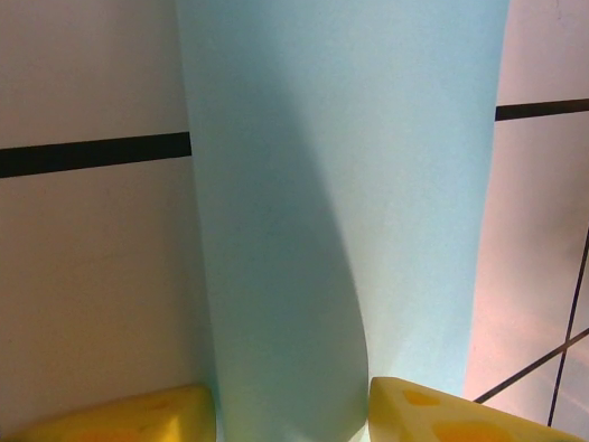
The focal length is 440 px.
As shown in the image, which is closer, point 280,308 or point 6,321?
point 6,321

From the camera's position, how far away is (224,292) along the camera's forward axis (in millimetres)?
84

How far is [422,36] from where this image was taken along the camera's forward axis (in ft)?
0.327

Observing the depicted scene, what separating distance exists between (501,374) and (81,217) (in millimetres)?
156

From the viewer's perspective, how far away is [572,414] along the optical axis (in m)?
0.219

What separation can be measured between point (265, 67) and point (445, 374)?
0.354 feet

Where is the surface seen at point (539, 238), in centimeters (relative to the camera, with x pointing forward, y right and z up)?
(15.4, 8.3, -0.6)

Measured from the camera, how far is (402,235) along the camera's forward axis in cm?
10.9

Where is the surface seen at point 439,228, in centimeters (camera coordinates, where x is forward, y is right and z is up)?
(11.8, 3.8, -0.2)

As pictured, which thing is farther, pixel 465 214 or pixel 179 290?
pixel 465 214

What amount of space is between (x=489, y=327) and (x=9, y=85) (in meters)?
0.149

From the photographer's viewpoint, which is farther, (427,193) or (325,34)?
(427,193)

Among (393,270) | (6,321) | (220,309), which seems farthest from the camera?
(393,270)

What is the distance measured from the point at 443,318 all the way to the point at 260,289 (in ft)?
0.223

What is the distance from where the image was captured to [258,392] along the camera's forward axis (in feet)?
0.299

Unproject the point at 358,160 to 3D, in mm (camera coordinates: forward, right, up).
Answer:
(95, 14, 13)

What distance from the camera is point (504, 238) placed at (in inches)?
5.54

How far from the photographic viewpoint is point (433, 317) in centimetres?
12.6

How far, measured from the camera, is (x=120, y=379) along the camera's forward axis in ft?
0.254

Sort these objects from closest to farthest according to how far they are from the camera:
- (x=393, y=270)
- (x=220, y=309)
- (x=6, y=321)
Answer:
(x=6, y=321)
(x=220, y=309)
(x=393, y=270)

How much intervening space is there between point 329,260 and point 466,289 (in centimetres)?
6.0

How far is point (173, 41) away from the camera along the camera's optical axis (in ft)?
0.228
